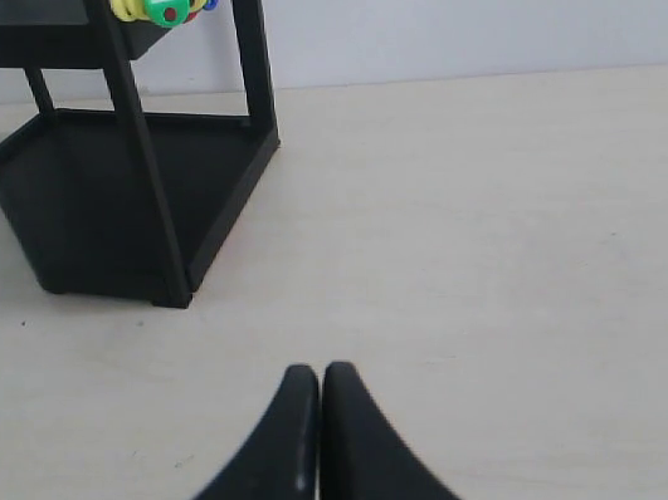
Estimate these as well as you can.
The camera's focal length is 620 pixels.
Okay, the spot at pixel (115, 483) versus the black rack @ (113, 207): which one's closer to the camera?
Between the black rack @ (113, 207) and the spot at pixel (115, 483), the nearer to the camera turns out to be the spot at pixel (115, 483).
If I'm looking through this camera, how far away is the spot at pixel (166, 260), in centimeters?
Measured from the camera, the spot at pixel (166, 260) is 37.7 centimeters away.
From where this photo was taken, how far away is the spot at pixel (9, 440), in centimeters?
Seen from the camera, the spot at pixel (9, 440) lies at a depth of 32.2 centimeters.
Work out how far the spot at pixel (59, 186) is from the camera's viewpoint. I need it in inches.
The depth of the spot at pixel (59, 186) is 19.8 inches.
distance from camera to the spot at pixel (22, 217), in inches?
The distance between the lens and the spot at pixel (22, 217) is 18.4 inches.
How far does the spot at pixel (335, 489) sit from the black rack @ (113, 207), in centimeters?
The estimated distance from the spot at pixel (335, 489) to the black rack @ (113, 207) is 42.3 centimeters.
